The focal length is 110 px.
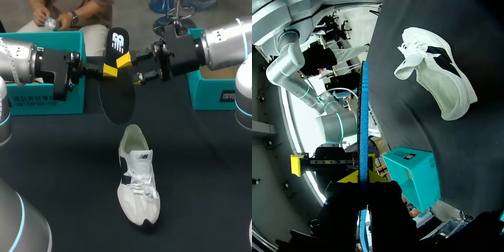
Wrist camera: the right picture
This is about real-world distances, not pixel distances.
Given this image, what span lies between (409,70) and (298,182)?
3499 millimetres

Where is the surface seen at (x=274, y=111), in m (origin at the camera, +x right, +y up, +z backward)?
(-3.089, 0.490, -2.227)

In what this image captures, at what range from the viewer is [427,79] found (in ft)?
0.760

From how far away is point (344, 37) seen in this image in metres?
2.464

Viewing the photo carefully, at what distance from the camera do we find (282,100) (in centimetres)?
232.8

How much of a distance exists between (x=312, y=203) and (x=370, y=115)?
10.961 ft

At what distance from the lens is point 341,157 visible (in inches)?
8.02

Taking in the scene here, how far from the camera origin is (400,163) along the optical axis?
0.503 m

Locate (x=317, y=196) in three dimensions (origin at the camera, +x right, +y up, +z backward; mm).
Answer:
(-1647, -2029, -2343)

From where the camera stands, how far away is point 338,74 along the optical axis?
9.637 ft

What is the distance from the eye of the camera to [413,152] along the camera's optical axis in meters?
0.565

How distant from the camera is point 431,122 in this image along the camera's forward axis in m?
0.405

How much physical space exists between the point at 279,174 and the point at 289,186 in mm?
455

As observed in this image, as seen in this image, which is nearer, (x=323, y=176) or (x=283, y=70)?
(x=323, y=176)

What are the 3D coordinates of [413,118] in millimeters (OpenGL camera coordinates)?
(169, 34, -509)

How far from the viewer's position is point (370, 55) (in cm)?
58.3

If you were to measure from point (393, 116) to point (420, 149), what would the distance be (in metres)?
0.266

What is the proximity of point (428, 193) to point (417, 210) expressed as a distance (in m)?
1.724

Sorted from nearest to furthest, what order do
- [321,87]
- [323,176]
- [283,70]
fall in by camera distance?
[323,176] < [283,70] < [321,87]

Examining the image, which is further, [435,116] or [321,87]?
[321,87]

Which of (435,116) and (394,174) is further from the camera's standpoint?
(394,174)

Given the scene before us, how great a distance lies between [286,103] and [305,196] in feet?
9.505

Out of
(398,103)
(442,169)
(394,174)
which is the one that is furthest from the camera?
(394,174)
